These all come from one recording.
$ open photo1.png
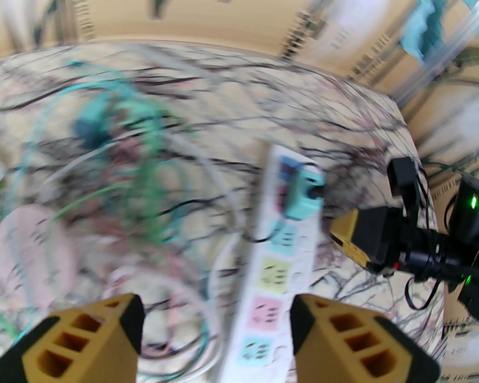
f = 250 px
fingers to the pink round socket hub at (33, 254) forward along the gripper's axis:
3.0in
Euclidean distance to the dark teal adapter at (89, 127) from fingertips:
8.7in
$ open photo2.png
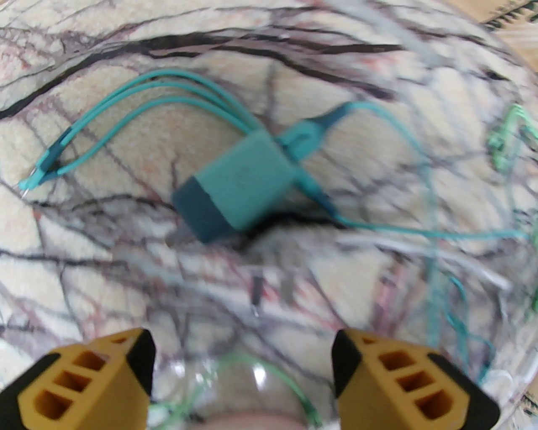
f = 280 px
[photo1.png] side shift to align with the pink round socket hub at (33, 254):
left: 6.7in
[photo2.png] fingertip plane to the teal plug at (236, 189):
1.4in
